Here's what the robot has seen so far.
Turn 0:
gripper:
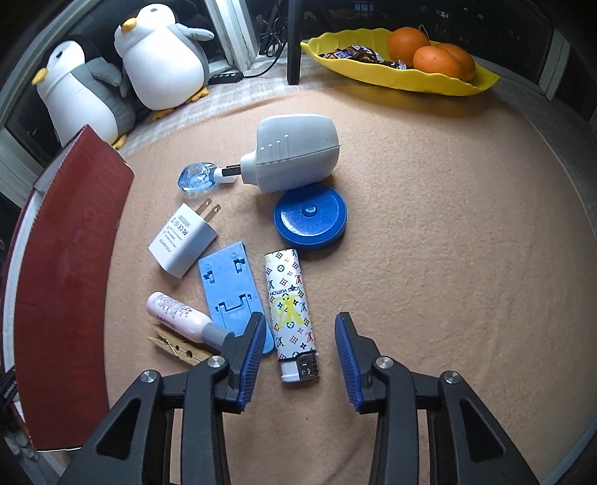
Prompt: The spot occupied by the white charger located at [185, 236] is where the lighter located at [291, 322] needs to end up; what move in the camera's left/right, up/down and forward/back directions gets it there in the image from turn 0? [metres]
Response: left by 0.076m; up by 0.053m; forward by 0.018m

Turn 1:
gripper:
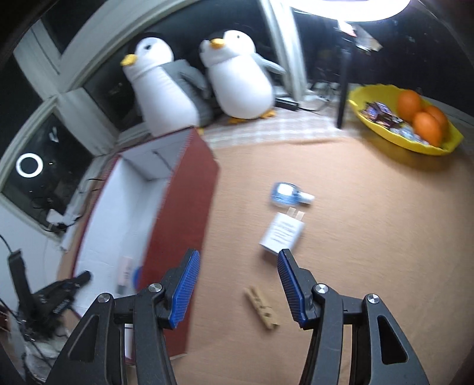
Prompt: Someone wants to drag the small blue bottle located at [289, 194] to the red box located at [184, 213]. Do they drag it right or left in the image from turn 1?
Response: left

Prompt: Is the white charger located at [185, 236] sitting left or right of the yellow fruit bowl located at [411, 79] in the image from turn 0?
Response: left

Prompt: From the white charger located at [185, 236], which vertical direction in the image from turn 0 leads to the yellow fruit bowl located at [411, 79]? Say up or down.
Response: up

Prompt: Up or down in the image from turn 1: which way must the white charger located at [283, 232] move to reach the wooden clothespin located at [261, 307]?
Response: down

